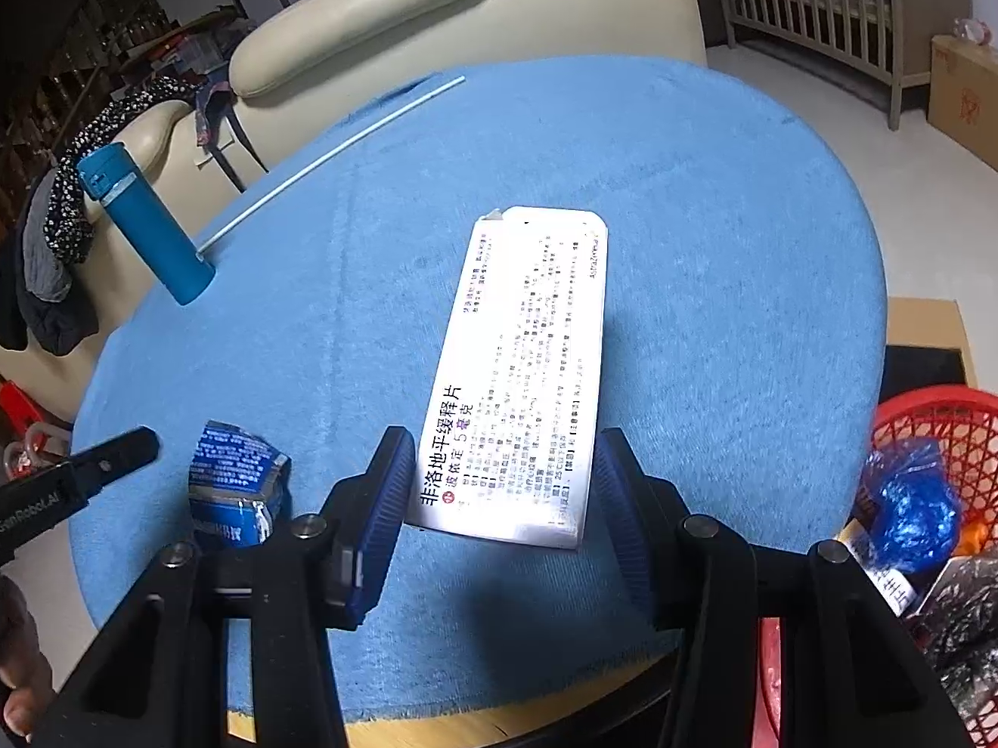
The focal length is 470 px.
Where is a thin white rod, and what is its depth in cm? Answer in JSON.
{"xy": [332, 154], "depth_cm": 64.7}
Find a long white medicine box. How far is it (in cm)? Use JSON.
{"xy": [521, 378], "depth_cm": 12.1}
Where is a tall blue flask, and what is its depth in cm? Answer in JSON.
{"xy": [147, 228], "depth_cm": 41.8}
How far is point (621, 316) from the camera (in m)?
0.247
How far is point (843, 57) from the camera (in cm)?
127.4
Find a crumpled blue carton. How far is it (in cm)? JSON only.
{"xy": [237, 484], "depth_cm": 21.3}
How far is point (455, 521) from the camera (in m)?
0.104
